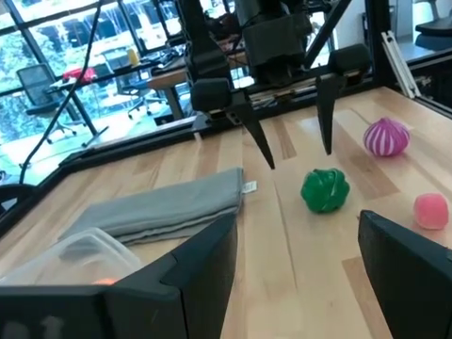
Right now, the grey cloth near <169, 212> is 12.6 inches from the gripper tips.
